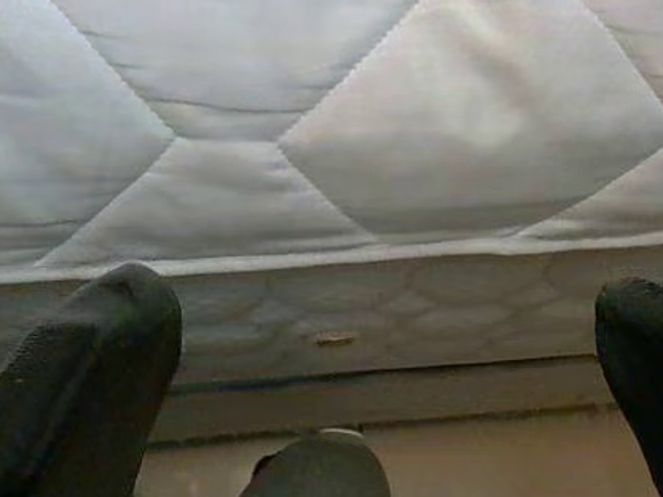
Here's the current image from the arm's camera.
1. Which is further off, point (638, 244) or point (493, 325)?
Point (493, 325) is farther.
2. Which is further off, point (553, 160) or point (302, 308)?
Point (302, 308) is farther.
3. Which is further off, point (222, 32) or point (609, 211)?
Point (609, 211) is farther.
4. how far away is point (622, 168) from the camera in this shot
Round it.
About 0.25 meters.
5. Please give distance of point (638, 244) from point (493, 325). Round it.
Estimated: 0.12 meters.
